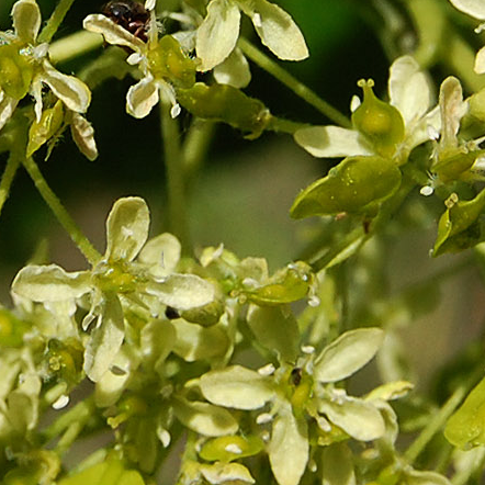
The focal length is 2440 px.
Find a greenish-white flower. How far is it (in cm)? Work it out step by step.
Location: (117, 286)
Opposite edges: (18, 302), (179, 257)
Size in the image = √((179 − 18)² + (302 − 257)²) = 167 px
Actual size ≈ 1.1 cm
Depth = focal length × actual size / size in the image = 2440 × 1.1 / 167 = 16.1 cm
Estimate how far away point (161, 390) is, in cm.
16.4
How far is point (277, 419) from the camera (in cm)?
16.0
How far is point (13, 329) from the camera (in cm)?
16.5
